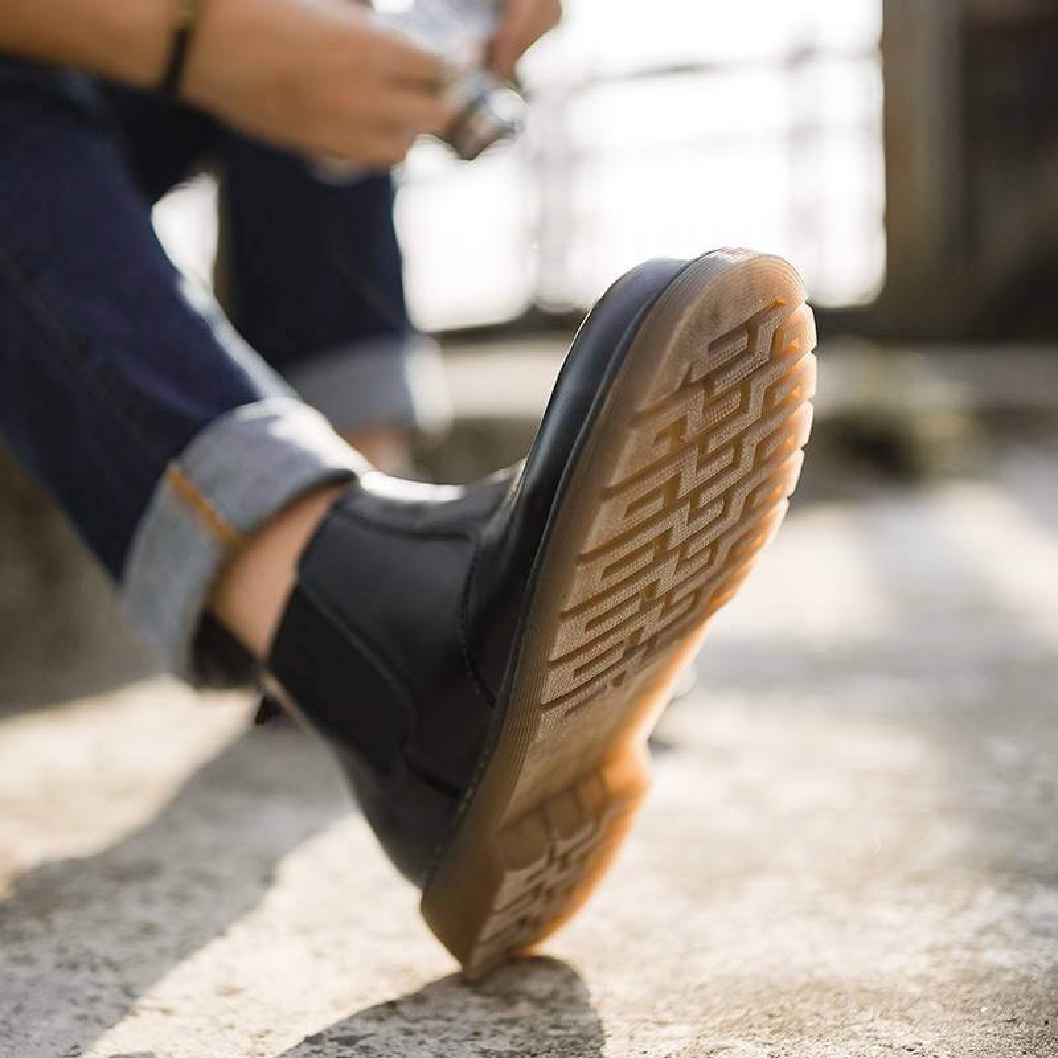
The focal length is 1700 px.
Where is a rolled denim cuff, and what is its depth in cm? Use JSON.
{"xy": [221, 524], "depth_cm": 71.4}
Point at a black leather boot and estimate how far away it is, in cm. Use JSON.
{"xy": [554, 599], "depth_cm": 61.8}
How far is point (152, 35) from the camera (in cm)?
75.4
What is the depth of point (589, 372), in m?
0.61
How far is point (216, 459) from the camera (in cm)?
71.4
